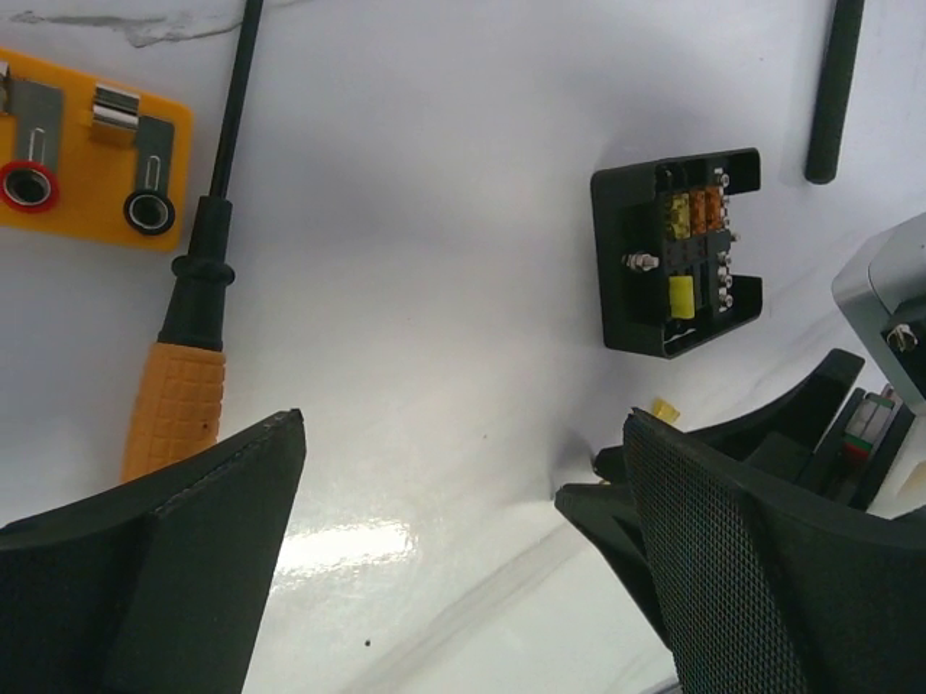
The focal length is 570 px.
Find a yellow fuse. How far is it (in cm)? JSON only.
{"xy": [680, 285], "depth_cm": 25.2}
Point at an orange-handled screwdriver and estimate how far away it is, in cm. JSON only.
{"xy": [178, 404], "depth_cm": 14.7}
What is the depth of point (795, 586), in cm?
7.5
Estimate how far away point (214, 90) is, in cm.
16.0
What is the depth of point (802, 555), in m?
0.07
